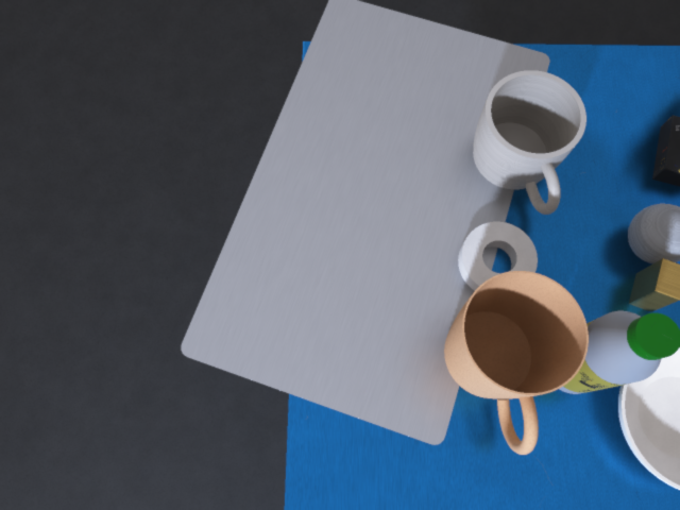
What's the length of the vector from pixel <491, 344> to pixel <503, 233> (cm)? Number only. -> 10.5
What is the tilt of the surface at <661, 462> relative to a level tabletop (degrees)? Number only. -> 33
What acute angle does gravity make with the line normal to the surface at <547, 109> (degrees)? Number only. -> 87
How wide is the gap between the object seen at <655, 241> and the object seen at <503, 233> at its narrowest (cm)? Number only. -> 8.7
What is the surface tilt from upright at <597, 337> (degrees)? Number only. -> 24
